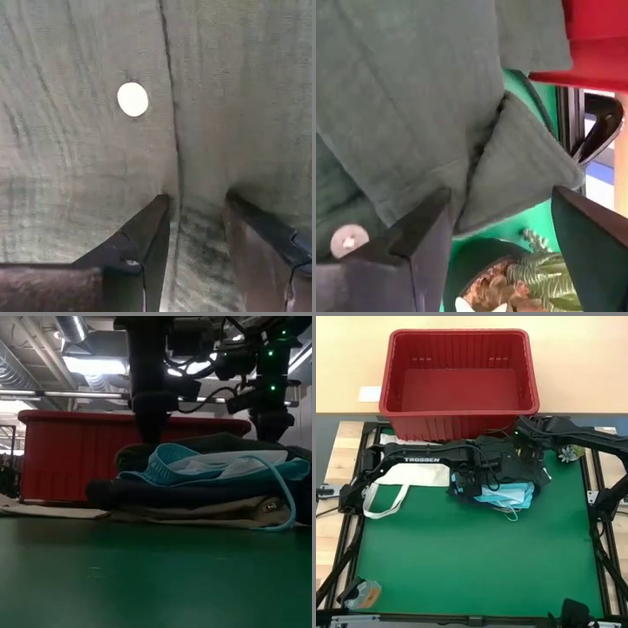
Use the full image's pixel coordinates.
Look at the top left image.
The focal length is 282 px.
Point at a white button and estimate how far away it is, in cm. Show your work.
Pixel: (132, 99)
Edges: (132, 83), (132, 116)
Size in the image = 116 − 83 = 33 px
Actual size ≈ 1.3 cm
Distance from the camera = focal length × actual size ÷ size in the image = 282 × 1.3 ÷ 33 = 11.1 cm
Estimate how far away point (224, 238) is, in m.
0.114
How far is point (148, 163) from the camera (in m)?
0.119
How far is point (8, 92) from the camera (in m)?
0.133
